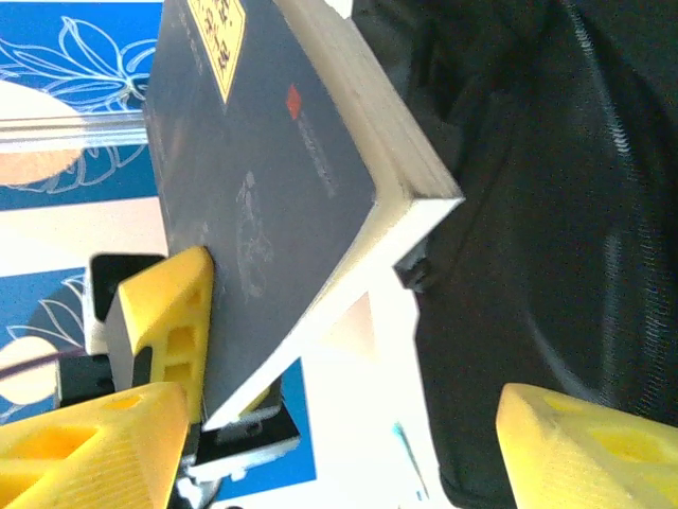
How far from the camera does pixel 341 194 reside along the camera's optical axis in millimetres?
78

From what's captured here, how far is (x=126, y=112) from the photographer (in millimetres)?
697

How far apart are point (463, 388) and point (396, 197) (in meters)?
0.255

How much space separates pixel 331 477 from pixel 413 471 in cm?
18.5

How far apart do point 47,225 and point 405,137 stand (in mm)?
777

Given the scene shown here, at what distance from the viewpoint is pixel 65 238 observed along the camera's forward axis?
0.684 m

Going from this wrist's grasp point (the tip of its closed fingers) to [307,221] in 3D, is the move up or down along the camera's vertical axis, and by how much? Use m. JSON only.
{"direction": "up", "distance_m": 0.041}

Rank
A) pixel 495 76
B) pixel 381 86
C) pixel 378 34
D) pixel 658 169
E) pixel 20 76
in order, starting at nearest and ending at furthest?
1. pixel 381 86
2. pixel 658 169
3. pixel 495 76
4. pixel 378 34
5. pixel 20 76

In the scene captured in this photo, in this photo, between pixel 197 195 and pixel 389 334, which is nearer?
pixel 197 195

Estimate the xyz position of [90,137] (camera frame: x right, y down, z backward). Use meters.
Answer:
(-0.414, -0.195, -0.694)

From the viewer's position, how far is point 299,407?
0.703m

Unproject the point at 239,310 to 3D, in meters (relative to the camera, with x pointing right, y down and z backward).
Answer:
(-0.029, 0.017, -0.125)

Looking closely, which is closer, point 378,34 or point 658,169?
point 658,169

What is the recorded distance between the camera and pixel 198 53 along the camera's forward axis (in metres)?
0.152

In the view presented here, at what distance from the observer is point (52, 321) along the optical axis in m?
0.660

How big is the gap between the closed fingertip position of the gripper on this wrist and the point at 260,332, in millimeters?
32

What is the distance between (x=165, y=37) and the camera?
7.57 inches

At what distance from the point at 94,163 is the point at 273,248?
743mm

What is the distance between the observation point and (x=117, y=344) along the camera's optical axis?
15.6cm

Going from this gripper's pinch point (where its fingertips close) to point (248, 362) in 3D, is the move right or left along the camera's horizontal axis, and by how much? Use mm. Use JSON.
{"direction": "left", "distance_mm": 27}

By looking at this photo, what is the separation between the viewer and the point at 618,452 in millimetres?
72

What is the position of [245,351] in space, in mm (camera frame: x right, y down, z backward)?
(-27, 29, -123)

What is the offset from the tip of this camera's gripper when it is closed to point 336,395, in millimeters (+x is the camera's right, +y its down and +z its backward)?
(0, 211, -623)

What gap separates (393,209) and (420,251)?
0.301 m

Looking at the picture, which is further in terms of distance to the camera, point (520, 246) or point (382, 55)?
point (382, 55)

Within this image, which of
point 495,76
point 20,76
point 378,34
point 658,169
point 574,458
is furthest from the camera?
point 20,76

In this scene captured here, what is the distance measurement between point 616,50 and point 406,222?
12.0cm
